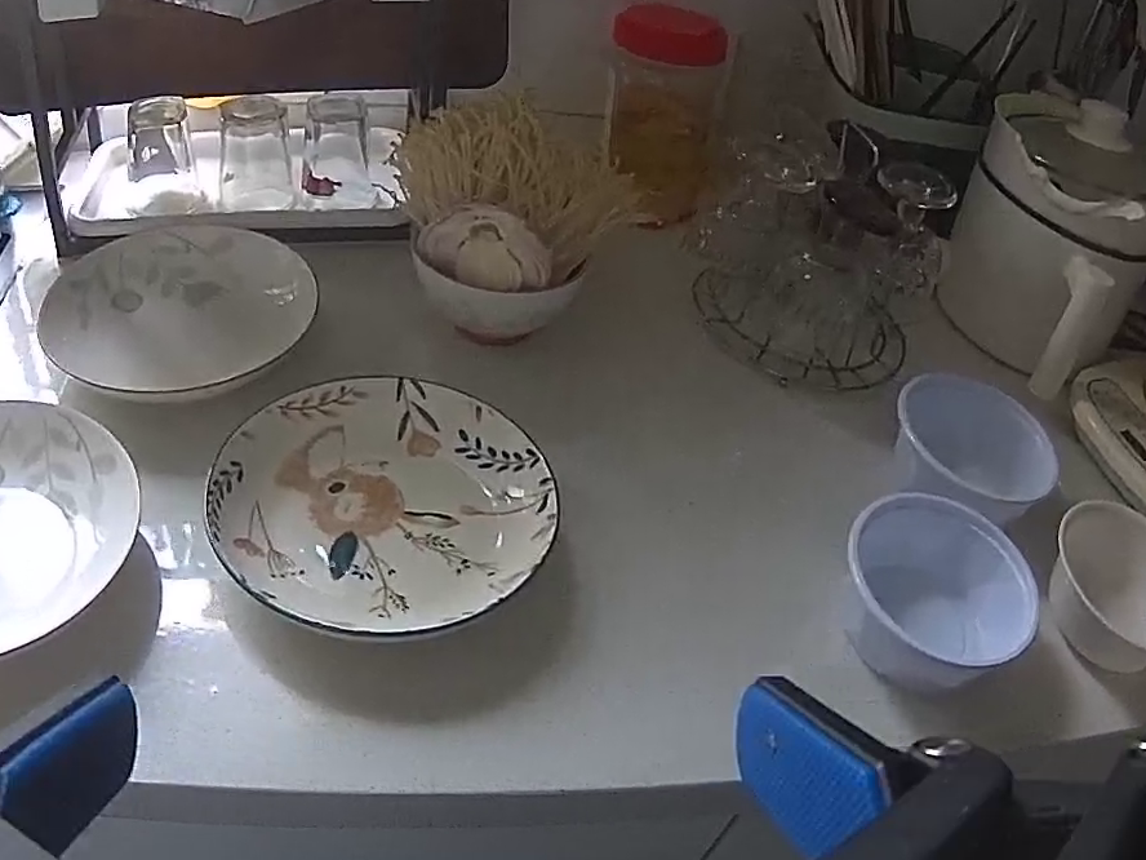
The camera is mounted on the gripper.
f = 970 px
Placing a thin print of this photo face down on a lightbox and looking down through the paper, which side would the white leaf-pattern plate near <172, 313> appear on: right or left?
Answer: Right.
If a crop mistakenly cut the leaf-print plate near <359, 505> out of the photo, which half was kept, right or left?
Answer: Right.
